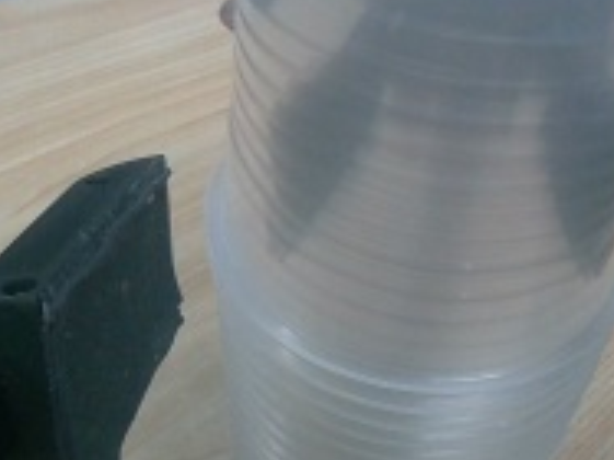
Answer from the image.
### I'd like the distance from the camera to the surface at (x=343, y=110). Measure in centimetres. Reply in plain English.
Seen from the camera, the surface at (x=343, y=110) lies at a depth of 7.8 cm.

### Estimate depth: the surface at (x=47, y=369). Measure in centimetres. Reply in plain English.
The camera is separated from the surface at (x=47, y=369) by 6.9 cm.

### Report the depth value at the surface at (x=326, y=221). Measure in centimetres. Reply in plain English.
The estimated depth of the surface at (x=326, y=221) from the camera is 8.7 cm.

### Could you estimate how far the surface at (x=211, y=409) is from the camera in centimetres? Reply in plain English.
The surface at (x=211, y=409) is at a depth of 19.5 cm.

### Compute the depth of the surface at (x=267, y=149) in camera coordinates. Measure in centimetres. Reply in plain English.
The z-distance from the camera to the surface at (x=267, y=149) is 8.9 cm.

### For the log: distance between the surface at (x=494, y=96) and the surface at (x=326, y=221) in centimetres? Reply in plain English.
distance from the surface at (x=494, y=96) to the surface at (x=326, y=221) is roughly 2.6 cm

